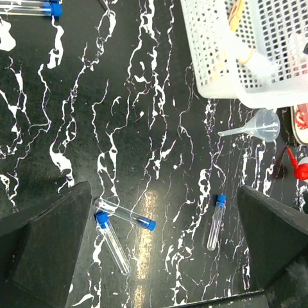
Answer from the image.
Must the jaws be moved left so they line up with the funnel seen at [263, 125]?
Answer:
No.
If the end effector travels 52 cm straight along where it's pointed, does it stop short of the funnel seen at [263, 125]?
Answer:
No.
